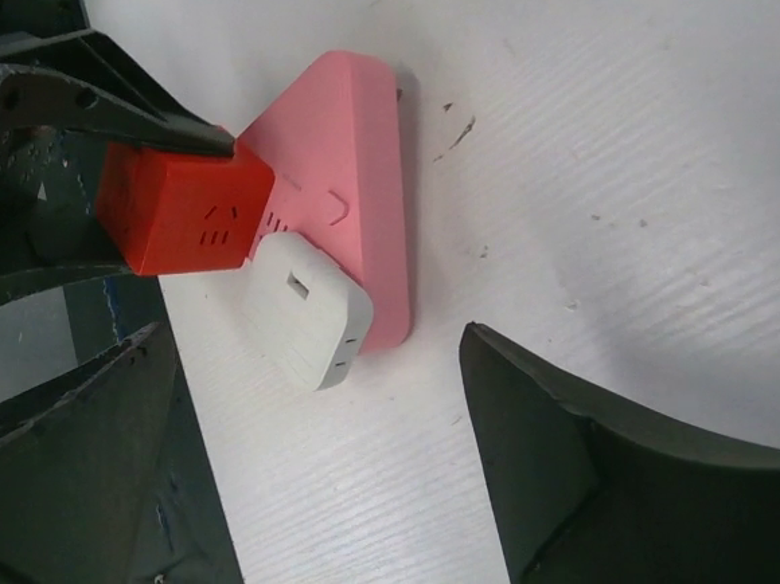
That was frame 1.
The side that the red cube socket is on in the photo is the left.
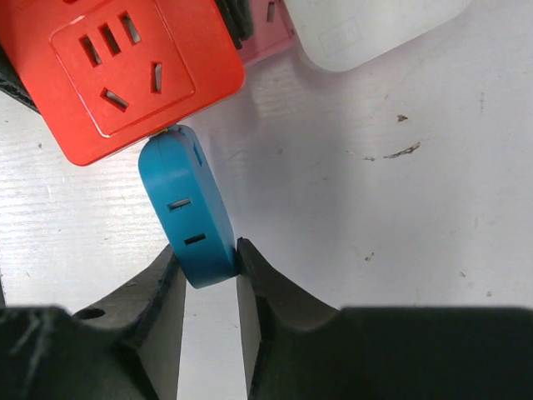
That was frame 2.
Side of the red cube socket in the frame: left.
